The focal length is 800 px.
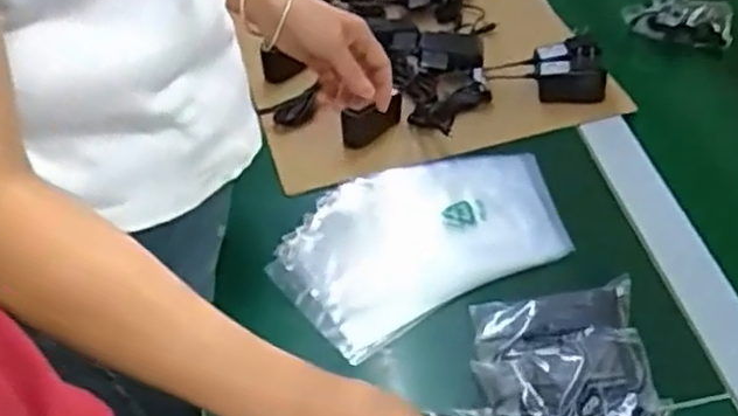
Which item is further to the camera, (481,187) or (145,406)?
(481,187)

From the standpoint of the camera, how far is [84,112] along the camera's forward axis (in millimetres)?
522

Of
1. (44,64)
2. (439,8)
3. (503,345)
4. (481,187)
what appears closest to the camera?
(44,64)

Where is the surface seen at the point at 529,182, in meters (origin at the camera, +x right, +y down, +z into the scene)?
(0.157, -0.024, 0.769)

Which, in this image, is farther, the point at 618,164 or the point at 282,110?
the point at 282,110

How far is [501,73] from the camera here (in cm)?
87.2

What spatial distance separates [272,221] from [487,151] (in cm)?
22.8

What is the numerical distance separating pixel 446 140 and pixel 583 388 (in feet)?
1.147

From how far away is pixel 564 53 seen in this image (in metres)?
0.838

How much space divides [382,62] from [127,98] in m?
0.268

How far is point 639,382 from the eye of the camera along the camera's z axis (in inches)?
21.18

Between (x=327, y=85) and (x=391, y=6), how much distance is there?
322 millimetres

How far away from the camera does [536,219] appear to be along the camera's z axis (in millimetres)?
739

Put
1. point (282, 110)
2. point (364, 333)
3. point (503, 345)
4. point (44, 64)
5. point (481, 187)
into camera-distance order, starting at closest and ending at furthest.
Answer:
point (44, 64) < point (503, 345) < point (364, 333) < point (481, 187) < point (282, 110)

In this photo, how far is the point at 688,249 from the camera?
2.451 ft

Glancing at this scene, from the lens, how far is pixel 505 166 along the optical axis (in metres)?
0.789

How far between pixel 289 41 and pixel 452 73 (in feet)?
0.769

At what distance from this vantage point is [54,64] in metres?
0.494

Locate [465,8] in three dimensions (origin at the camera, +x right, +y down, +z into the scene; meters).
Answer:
(0.121, -0.246, 0.994)

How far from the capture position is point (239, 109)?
2.118ft

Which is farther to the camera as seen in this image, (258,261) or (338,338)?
(258,261)

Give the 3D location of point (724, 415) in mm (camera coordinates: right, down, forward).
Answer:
(275, 160, 595)

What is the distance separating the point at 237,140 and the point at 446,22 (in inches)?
17.46
